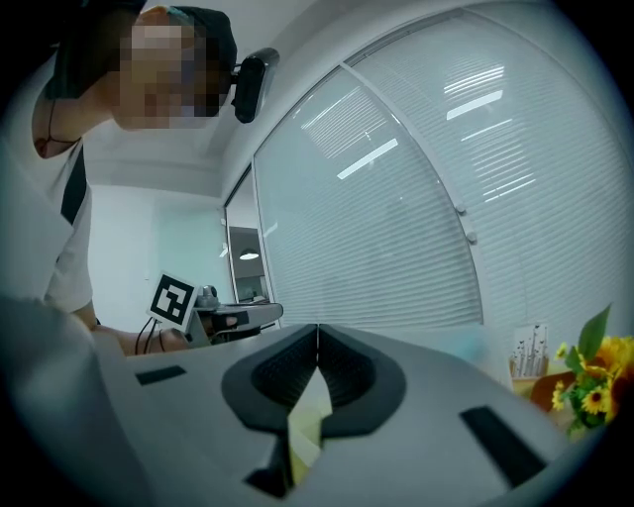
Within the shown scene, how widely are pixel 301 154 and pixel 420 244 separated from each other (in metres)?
0.724

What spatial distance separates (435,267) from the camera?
0.396 m

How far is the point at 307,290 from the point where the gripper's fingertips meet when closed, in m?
0.639

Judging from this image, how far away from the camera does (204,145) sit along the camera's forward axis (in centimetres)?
139.2

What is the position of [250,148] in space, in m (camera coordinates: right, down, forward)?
(-0.592, -0.910, 1.108)

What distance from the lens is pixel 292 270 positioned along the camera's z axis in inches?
31.07

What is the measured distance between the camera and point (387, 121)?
1.478 ft

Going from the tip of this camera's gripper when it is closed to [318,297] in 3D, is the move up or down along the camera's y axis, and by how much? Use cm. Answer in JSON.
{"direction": "down", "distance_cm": 16.8}

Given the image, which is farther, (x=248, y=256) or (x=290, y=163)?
(x=248, y=256)

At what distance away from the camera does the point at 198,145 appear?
135.3cm

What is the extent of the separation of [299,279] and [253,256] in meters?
2.819

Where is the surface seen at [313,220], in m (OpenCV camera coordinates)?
(-0.016, -0.143, 0.694)

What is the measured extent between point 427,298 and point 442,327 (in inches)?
4.51

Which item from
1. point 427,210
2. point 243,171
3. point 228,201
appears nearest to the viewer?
point 427,210

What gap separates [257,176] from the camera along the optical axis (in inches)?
40.52

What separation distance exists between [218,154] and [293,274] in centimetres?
206.5

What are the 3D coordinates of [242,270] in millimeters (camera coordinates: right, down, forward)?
(-1663, 450, 3110)

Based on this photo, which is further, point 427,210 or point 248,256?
point 248,256

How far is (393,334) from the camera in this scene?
1.548ft

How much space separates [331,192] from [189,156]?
2.044 m

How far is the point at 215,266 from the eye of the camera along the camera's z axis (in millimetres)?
1329

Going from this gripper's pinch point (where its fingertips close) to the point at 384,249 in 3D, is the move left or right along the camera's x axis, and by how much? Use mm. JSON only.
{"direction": "right", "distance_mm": 245}

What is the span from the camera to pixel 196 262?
3.951ft

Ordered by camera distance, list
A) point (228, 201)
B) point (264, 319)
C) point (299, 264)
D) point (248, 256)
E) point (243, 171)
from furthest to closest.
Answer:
point (248, 256), point (228, 201), point (243, 171), point (299, 264), point (264, 319)

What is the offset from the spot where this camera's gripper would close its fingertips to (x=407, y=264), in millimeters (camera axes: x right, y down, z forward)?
(307, -6, 344)

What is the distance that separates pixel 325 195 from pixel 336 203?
0.074 metres

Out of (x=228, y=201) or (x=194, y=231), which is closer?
(x=194, y=231)
